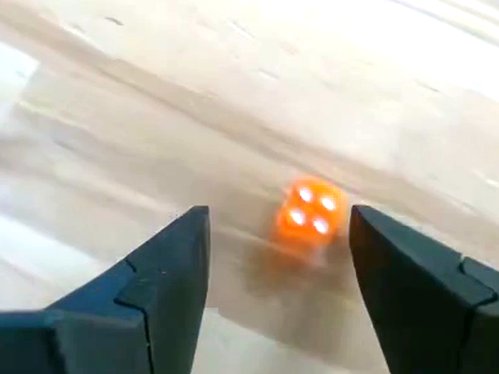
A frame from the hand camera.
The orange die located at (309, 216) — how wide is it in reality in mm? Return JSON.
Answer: {"result_mm": 18}
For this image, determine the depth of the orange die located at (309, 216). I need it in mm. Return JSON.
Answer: {"result_mm": 112}
